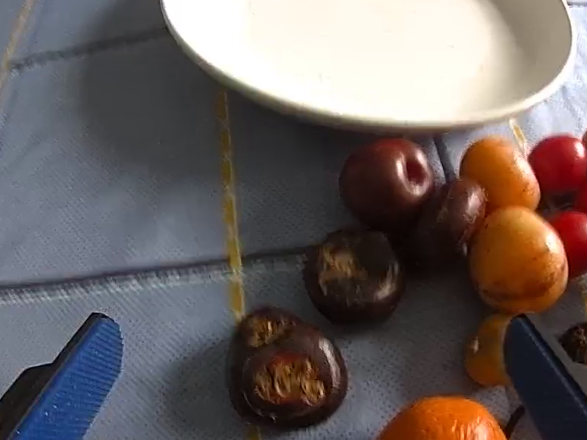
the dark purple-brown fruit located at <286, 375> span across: 4.3 cm
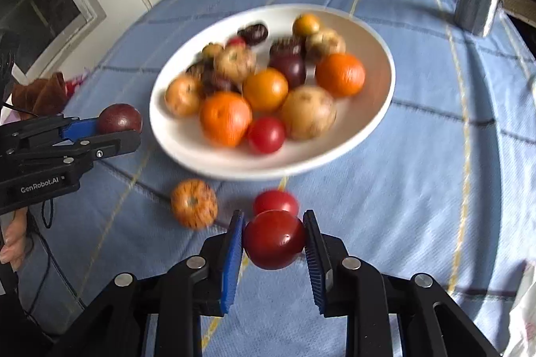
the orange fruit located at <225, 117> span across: 4.3 cm
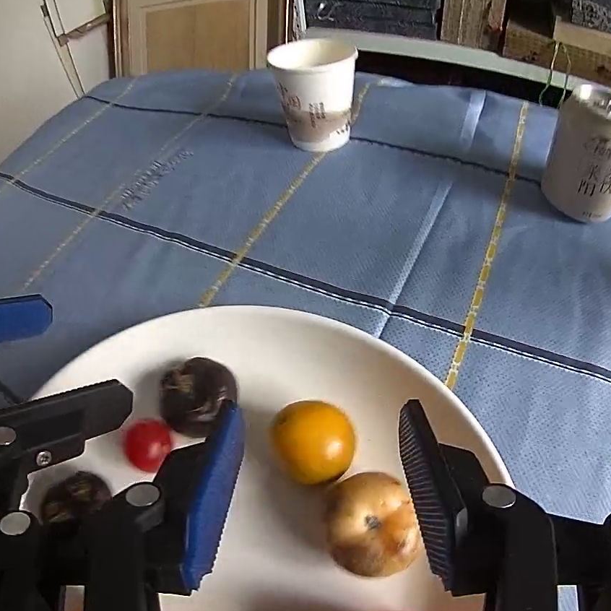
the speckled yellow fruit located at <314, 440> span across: 3.4 cm
